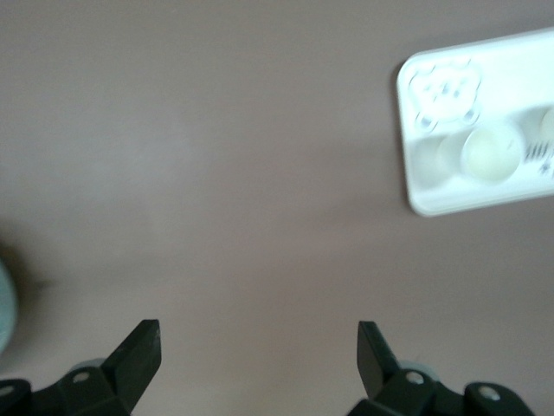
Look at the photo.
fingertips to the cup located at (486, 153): 41.3 cm.
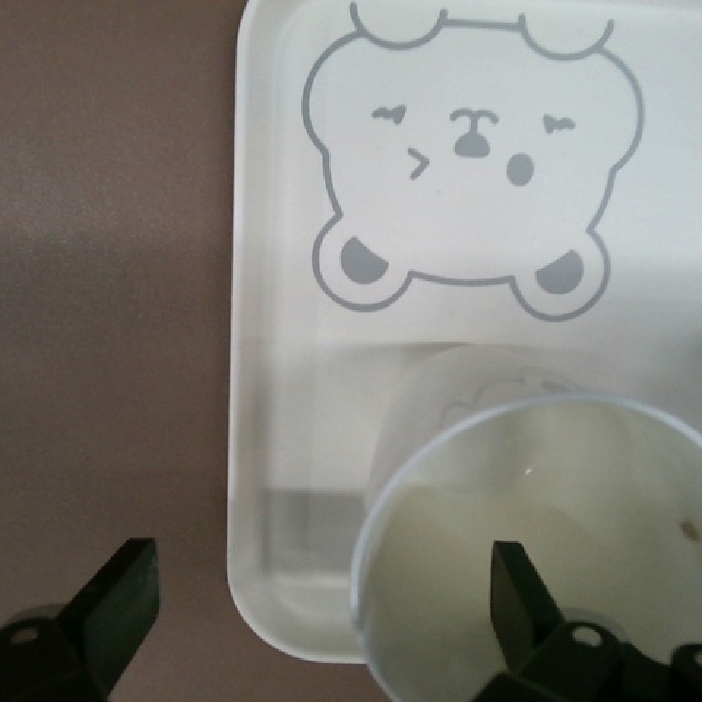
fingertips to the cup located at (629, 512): 8.9 cm.
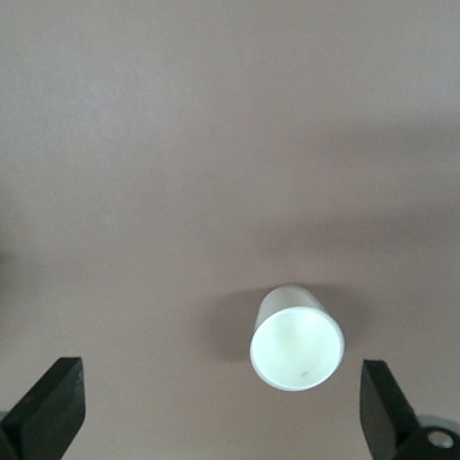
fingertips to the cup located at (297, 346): 25.1 cm.
